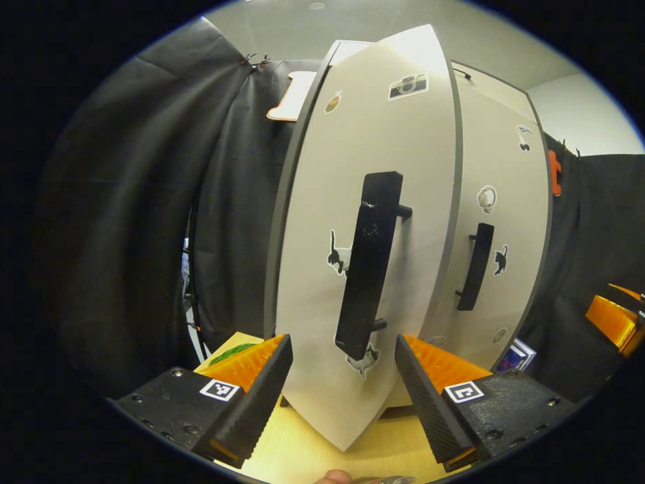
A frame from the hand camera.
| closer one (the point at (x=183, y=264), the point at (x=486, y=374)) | The point at (x=486, y=374) |
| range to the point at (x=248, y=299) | 782 millimetres |
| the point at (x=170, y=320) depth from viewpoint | 594 millimetres |
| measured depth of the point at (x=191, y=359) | 727 millimetres |
